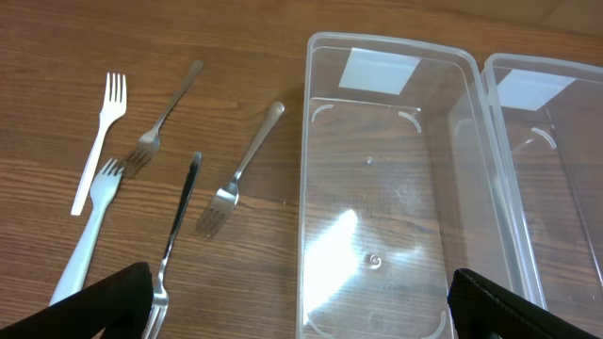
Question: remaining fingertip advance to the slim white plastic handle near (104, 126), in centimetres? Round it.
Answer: 27 cm

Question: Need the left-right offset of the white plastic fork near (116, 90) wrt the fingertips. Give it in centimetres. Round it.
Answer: 23 cm left

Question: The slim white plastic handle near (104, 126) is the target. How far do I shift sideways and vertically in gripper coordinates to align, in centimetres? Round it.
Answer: 23 cm left, 4 cm down

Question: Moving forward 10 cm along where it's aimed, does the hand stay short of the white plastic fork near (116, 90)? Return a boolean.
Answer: True

